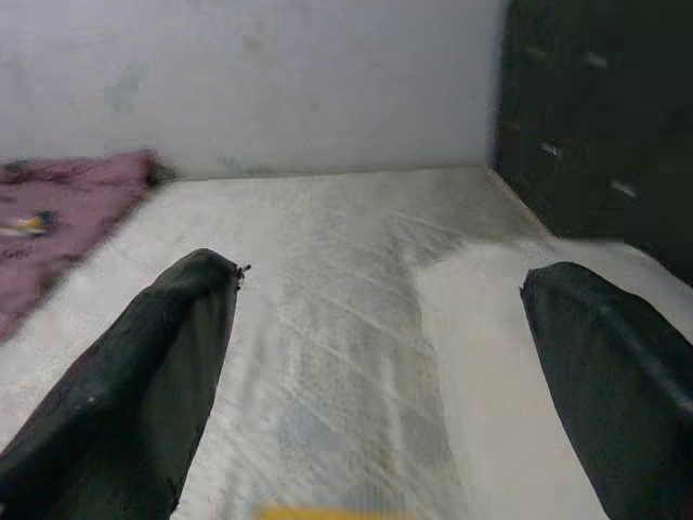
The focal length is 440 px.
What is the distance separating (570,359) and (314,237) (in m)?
0.971

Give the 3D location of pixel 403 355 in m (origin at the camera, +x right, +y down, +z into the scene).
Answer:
(0.088, 0.153, 0.684)

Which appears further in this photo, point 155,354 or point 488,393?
point 488,393

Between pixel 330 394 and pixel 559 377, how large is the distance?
1.842 ft

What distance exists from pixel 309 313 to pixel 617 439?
72.8 centimetres

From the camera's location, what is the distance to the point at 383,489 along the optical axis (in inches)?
19.56

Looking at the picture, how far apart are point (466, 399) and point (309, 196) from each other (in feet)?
2.956

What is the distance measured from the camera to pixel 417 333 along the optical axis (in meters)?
0.728

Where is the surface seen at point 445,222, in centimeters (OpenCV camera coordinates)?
(23.9, -8.4, 106.9)

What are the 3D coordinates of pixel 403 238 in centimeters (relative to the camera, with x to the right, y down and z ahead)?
(13.0, -4.2, 101.3)

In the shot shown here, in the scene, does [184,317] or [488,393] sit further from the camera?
[488,393]

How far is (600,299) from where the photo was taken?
0.257 ft

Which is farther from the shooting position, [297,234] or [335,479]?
[297,234]

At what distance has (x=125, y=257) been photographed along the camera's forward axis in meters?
1.014

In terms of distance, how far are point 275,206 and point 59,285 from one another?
1.786 feet

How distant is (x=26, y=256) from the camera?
1012 mm

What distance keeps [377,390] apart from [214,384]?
0.563 meters

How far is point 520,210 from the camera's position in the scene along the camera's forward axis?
1.090 m

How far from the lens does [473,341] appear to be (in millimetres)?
517

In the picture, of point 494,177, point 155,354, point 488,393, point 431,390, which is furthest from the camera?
point 494,177

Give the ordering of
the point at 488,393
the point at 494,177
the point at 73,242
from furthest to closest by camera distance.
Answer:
the point at 494,177 > the point at 73,242 > the point at 488,393

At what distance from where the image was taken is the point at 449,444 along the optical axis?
1.779ft

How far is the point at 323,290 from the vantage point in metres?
0.850
